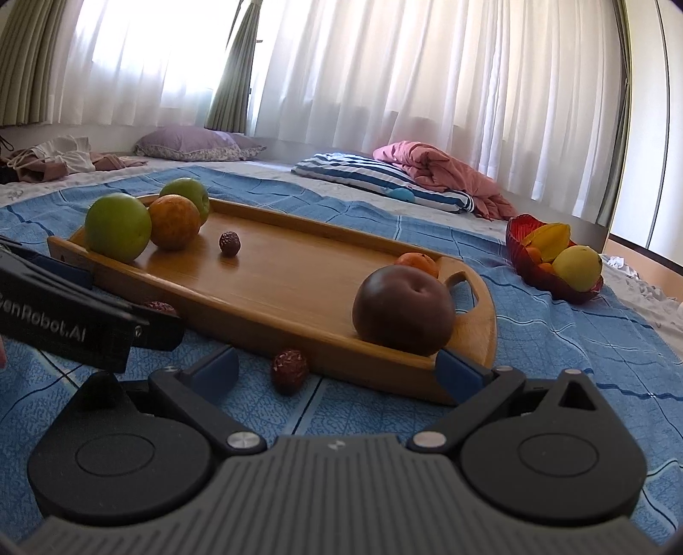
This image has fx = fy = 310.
Quick one: how much further out is the spot at 204,73 than the spot at 354,262? -> 1.089 m
Depth estimate for the spot at 324,388, please. -> 0.159 m
Estimate the distance from the camera to the spot at 255,266. -> 0.275 m
Is the spot at 480,169 less than 0.7 m away from where the picture was taken? (yes/no) -> no
Who is nearer to the camera, the spot at 346,192 or the spot at 111,318? -> the spot at 111,318
